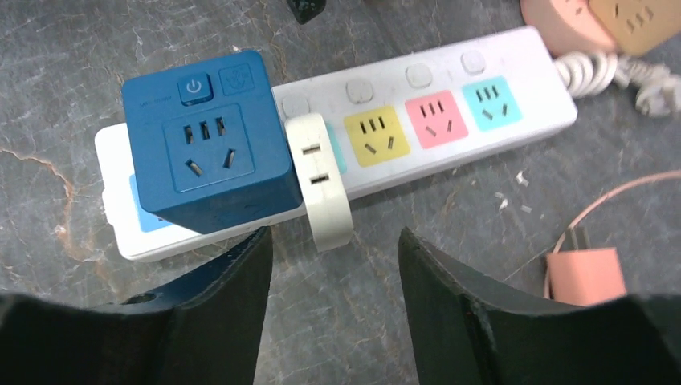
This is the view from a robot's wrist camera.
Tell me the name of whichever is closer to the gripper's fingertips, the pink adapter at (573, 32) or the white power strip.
white power strip
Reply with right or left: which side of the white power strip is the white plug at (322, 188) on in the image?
left
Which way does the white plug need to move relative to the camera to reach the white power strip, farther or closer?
farther
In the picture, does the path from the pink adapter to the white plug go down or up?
down
